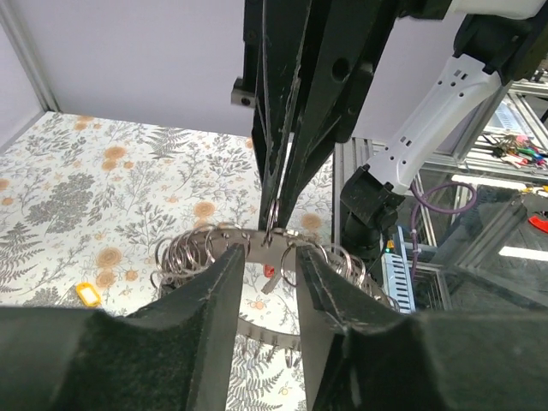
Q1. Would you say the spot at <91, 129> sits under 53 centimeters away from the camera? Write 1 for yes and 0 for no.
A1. 0

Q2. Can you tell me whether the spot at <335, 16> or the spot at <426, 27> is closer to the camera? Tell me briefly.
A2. The spot at <335, 16>, by the look of it.

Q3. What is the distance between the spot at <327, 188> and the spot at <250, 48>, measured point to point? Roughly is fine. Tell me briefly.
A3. ~53 centimeters

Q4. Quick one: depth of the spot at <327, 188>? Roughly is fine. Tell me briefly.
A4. About 69 centimeters.

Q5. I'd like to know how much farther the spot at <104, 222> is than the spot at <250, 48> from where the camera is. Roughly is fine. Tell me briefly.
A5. It's 42 centimeters deeper.

